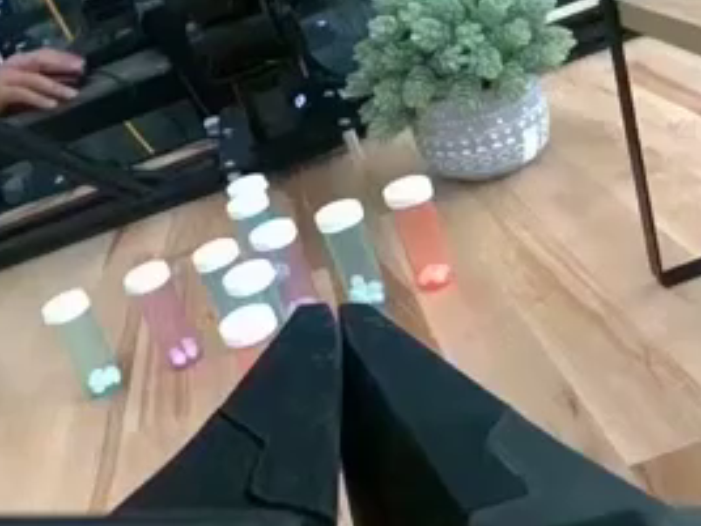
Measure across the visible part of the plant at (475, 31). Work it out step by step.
True size ~ 12.9 cm
Endpoints: (358, 68), (550, 9)
Size in pixels = sqrt((550 - 358)**2 + (68 - 9)**2) = 201 px
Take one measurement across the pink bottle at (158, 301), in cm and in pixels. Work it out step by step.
True size ~ 6.6 cm
Endpoints: (141, 264), (188, 364)
Size in pixels = sqrt((188 - 141)**2 + (364 - 264)**2) = 110 px
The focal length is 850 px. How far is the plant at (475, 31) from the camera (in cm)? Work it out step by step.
Distance from the camera = focal length * true size / size in pixels = 850 * 12.9 / 201 = 54.6 cm
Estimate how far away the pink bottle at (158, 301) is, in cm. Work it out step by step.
Distance from the camera = focal length * true size / size in pixels = 850 * 6.6 / 110 = 51.0 cm
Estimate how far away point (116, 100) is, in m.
1.10
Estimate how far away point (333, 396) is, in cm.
7.9
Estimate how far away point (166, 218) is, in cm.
74.5
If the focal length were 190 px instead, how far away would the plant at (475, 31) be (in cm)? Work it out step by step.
Distance from the camera = focal length * true size / size in pixels = 190 * 12.9 / 201 = 12.2 cm
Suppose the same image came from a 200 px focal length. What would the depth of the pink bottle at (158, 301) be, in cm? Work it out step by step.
Distance from the camera = focal length * true size / size in pixels = 200 * 6.6 / 110 = 12.0 cm
